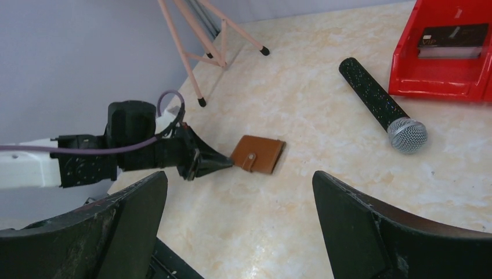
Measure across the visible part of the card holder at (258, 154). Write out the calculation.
Physical size ≈ 7.6 cm
Edges: (254, 172), (260, 137)
Apparent size = √((260 - 254)² + (172 - 137)²) = 36 px
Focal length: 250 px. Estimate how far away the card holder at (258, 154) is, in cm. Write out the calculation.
Distance = focal length · physical size / apparent size = 250 · 7.6 / 36 = 52.8 cm
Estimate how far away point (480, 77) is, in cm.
34.3
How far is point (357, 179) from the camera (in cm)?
40.4
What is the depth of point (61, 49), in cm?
63.7
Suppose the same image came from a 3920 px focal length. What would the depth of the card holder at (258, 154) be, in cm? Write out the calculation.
Distance = focal length · physical size / apparent size = 3920 · 7.6 / 36 = 827.6 cm
